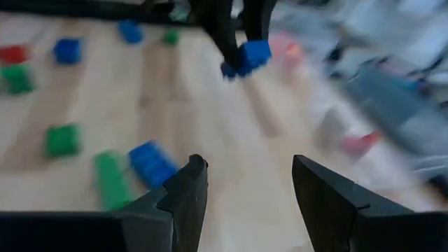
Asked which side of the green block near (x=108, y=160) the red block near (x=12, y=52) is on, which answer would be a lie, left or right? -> right
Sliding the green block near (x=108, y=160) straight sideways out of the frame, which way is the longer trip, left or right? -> right
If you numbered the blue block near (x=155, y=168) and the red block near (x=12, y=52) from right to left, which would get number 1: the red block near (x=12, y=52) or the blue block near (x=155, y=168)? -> the blue block
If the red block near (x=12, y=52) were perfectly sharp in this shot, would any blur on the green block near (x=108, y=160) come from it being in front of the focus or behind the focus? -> in front of the focus
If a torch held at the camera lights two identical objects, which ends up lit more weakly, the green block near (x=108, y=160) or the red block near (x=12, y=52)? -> the red block
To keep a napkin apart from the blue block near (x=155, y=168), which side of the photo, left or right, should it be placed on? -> right
